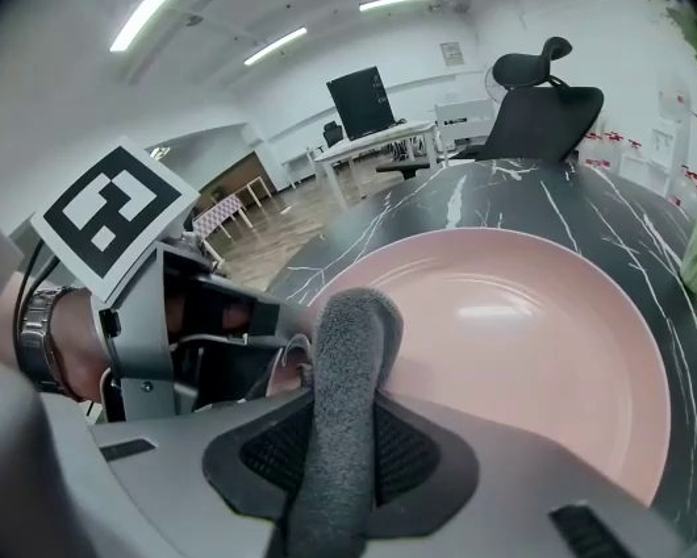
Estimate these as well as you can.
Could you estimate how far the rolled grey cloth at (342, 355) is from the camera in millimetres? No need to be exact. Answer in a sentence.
From where the picture was taken, the rolled grey cloth at (342, 355) is about 91 millimeters away.
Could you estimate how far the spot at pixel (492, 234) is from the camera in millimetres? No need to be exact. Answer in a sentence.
From where the picture was taken, the spot at pixel (492, 234) is about 146 millimeters away.
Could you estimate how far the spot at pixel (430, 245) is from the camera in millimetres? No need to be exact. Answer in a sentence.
From where the picture was taken, the spot at pixel (430, 245) is about 174 millimeters away.
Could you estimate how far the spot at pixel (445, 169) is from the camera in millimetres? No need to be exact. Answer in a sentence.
From where the picture was taken, the spot at pixel (445, 169) is about 387 millimeters away.
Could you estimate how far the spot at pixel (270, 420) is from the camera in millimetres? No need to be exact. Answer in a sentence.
From where the picture was taken, the spot at pixel (270, 420) is about 60 millimeters away.
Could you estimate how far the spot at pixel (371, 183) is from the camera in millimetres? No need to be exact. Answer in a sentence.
From where the picture was taken, the spot at pixel (371, 183) is about 2956 millimeters away.
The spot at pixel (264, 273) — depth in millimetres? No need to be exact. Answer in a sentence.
The camera's distance to the spot at pixel (264, 273) comes out to 2101 millimeters.
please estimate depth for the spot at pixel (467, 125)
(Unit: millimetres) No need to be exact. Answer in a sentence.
The z-distance from the camera to the spot at pixel (467, 125) is 947 millimeters.
